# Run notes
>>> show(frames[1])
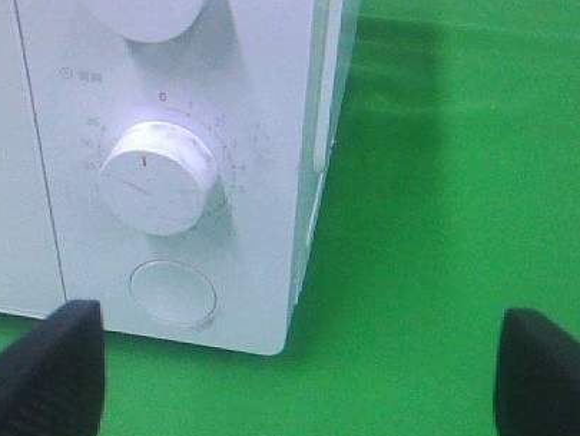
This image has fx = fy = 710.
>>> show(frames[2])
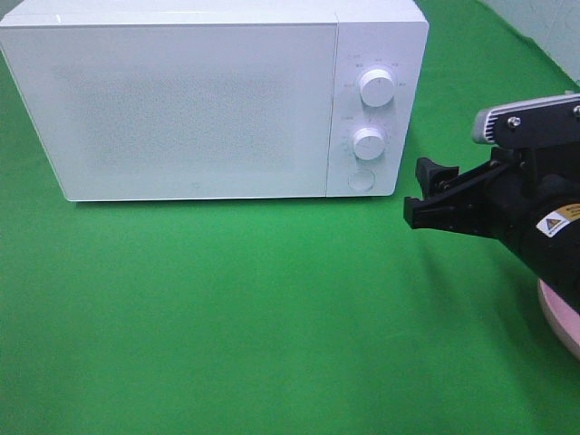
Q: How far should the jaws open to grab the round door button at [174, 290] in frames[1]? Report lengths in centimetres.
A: 3.6
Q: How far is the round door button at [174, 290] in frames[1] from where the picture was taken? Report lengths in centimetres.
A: 28.6
